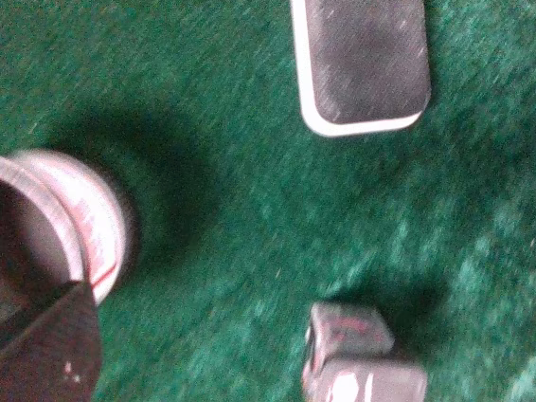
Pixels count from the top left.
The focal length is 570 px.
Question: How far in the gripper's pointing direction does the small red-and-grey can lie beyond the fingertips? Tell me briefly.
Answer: 8 cm from the fingertips.

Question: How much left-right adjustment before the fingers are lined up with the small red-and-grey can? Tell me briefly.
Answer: Close to 9 cm to the left.

